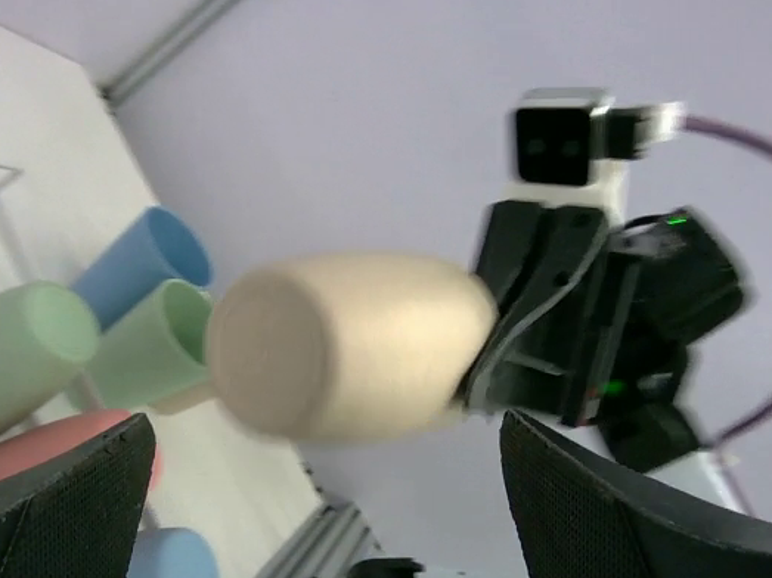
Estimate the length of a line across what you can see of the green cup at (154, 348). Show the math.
Physical size: about 7.9 cm
Endpoints: (125, 314), (189, 389)
Apparent size = sqrt((189 - 125)^2 + (389 - 314)^2) = 99 px
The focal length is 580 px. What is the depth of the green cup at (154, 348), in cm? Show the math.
Depth = focal length * physical size / apparent size = 580 * 7.9 / 99 = 46.3 cm
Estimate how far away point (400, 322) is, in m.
0.187
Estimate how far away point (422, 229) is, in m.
0.785
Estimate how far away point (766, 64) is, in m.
0.636
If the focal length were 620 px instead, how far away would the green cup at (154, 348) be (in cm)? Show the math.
Depth = focal length * physical size / apparent size = 620 * 7.9 / 99 = 49.5 cm
